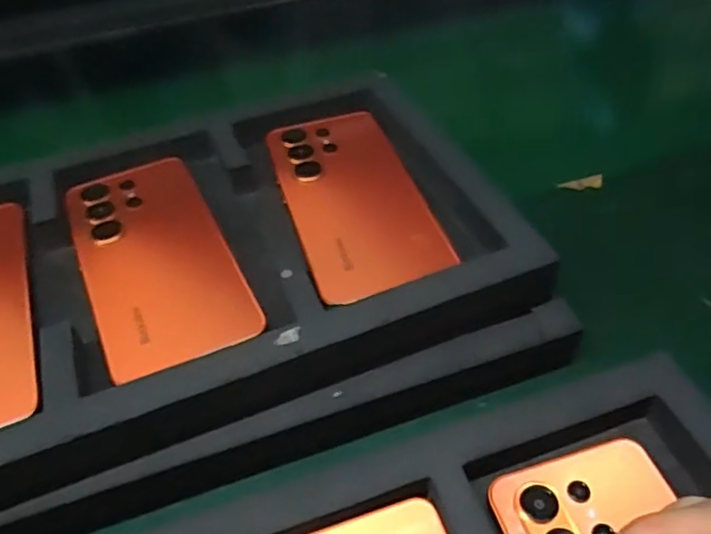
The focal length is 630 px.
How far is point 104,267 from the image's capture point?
349 mm

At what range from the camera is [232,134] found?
41.9cm

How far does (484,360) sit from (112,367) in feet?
0.597

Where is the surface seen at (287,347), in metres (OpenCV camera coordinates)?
(-0.031, 0.037, 0.288)

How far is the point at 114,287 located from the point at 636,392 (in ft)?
0.887

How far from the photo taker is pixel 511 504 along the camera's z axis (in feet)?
0.907

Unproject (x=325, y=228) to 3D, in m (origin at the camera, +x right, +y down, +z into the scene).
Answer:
(-0.017, -0.022, 0.359)

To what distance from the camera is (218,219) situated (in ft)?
1.223

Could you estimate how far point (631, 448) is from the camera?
29.1 cm

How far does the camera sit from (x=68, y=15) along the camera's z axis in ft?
2.434

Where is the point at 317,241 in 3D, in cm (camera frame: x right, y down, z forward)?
(-2.1, -1.4, 35.1)

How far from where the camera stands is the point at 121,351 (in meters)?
0.306

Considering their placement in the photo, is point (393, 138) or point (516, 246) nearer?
point (516, 246)

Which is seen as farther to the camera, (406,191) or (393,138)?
(393,138)

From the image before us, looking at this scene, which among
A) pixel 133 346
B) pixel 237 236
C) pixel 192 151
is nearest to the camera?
pixel 133 346

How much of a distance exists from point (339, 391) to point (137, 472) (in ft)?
0.324

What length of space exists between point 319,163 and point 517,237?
14.1cm

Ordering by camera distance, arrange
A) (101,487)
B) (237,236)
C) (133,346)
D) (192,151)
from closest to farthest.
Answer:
(101,487) → (133,346) → (237,236) → (192,151)

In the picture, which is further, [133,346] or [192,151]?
[192,151]

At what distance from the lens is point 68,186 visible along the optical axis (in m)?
0.391

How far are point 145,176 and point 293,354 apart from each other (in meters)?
0.186

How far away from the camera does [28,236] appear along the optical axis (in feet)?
1.221

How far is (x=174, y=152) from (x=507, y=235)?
0.739 feet
